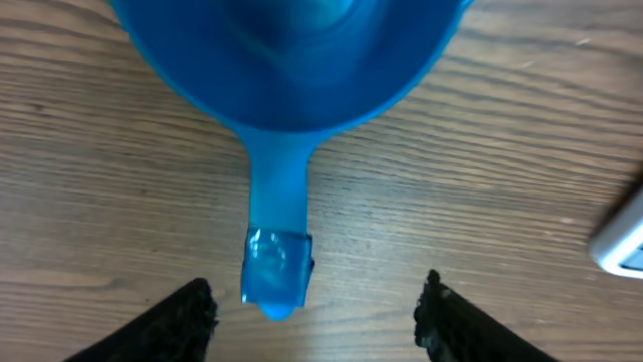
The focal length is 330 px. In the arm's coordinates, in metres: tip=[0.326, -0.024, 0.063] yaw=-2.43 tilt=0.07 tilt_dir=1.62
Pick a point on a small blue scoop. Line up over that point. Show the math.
Small blue scoop: at (291, 69)
Where the gripper would land: (327, 180)
Gap right in the image ≈ -0.014 m
Gap up in the image ≈ 0.052 m
Image right, in the arm's axes = (cos(yaw), sin(yaw)) = (cos(-2.43), sin(-2.43)) = (-0.757, -0.653)
Image up, in the arm's axes = (-sin(yaw), cos(yaw)) = (0.653, -0.757)
Move = gap right * image right + gap up * image up = -0.014 * (-0.757, -0.653) + 0.052 * (0.653, -0.757) = (0.045, -0.030) m
Target = tip + move = (0.326, -0.024) + (0.045, -0.030) = (0.371, -0.054) m
Distance to move = sqrt(0.045^2 + (-0.030)^2) = 0.054 m
Already lined up (within 0.02 m)? 0.054 >= 0.02, so no
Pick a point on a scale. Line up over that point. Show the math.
Scale: at (622, 241)
Where the gripper would land: (327, 180)
Gap right in the image ≈ 0.138 m
Gap up in the image ≈ -0.021 m
Image right, in the arm's axes = (cos(yaw), sin(yaw)) = (cos(-2.43), sin(-2.43)) = (-0.757, -0.653)
Image up, in the arm's axes = (-sin(yaw), cos(yaw)) = (0.653, -0.757)
Move = gap right * image right + gap up * image up = 0.138 * (-0.757, -0.653) + (-0.021) * (0.653, -0.757) = (-0.118, -0.074) m
Target = tip + move = (0.326, -0.024) + (-0.118, -0.074) = (0.208, -0.098) m
Distance to move = sqrt((-0.118)^2 + (-0.074)^2) = 0.139 m
Already lined up (within 0.02 m)? 0.139 >= 0.02, so no
